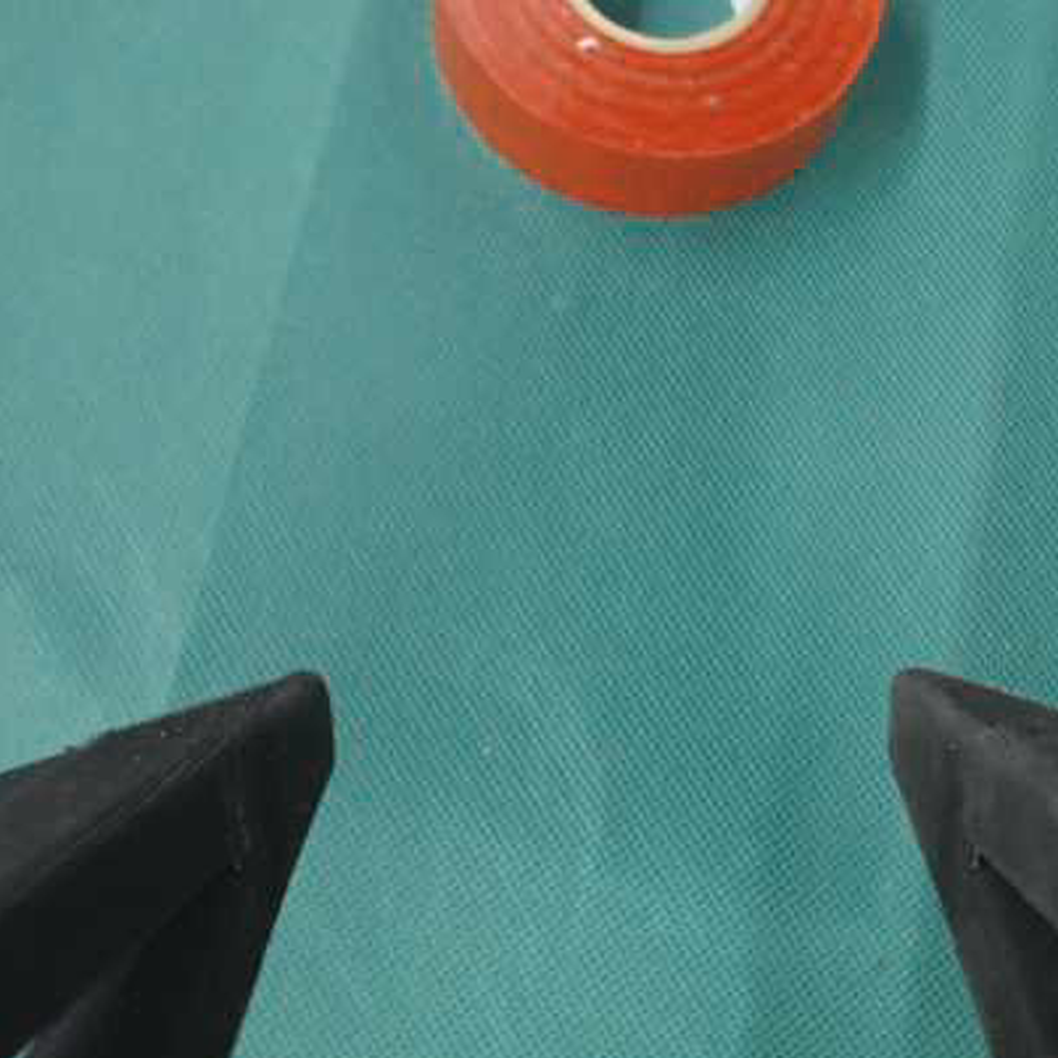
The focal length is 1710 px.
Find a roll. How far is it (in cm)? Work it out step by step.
Pixel: (639, 125)
Endpoints: (460, 108), (840, 108)
Size in the image = 840 - 460 = 380 px
Actual size ≈ 6.2 cm
Depth = focal length × actual size / size in the image = 1710 × 6.2 / 380 = 27.9 cm
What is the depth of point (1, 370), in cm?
26.5
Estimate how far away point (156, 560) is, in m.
0.260
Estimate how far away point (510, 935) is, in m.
0.251
